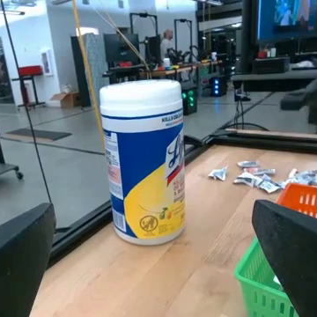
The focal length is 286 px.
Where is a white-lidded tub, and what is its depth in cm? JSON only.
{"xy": [143, 160], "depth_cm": 33.0}
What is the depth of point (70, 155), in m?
3.225
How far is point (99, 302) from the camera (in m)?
0.300
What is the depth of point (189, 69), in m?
4.448
